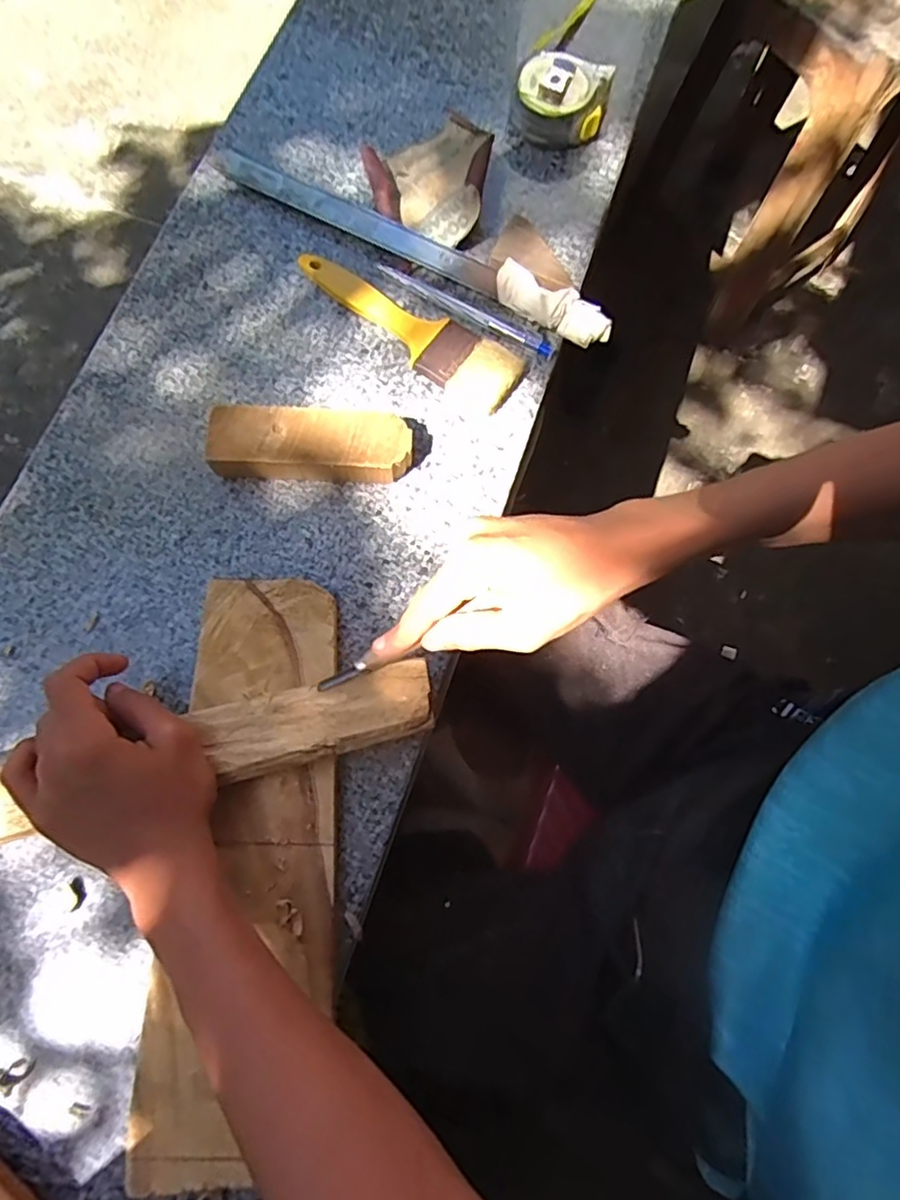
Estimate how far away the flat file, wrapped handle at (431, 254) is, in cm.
45.2
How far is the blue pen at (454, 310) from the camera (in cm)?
44.4
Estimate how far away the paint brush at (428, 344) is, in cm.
43.6
